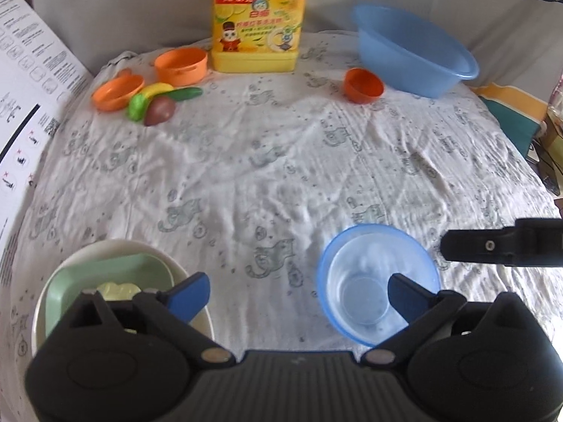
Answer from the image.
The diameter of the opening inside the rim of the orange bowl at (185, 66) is 8.7 centimeters.
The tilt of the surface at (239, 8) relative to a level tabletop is 88 deg.
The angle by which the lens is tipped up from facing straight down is 35 deg.
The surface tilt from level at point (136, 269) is 21 deg.
